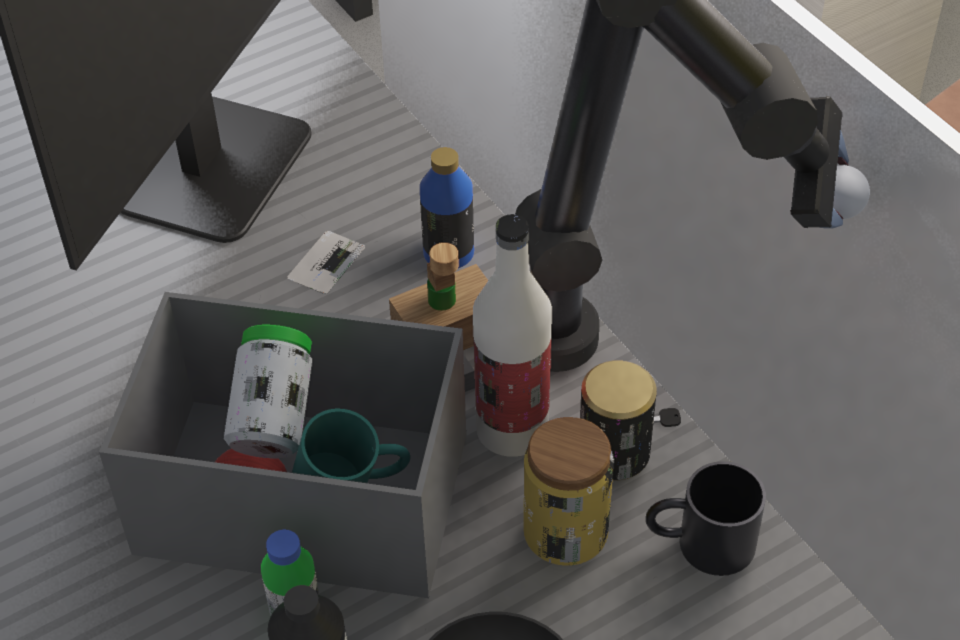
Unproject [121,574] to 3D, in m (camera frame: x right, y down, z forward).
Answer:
(-0.352, 0.250, 1.608)

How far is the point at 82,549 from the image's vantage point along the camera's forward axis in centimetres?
162.8

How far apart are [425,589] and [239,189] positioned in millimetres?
605

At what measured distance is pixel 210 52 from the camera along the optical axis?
1.877 m

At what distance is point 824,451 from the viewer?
2081mm

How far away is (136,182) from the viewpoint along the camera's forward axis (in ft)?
5.888

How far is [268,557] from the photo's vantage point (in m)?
1.493

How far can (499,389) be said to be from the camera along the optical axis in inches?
63.57

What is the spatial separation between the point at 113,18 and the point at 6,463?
18.54 inches

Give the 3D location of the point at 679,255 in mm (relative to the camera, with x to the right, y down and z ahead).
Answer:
(267, -86, 2196)

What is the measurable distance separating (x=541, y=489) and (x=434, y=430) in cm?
11.4

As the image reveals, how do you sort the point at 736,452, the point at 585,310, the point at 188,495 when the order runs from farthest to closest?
the point at 736,452, the point at 585,310, the point at 188,495

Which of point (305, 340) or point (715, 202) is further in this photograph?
point (715, 202)

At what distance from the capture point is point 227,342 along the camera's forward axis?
1.657 meters

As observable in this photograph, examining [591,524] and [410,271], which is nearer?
[591,524]

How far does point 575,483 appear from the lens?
150.2 cm

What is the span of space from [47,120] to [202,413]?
349mm
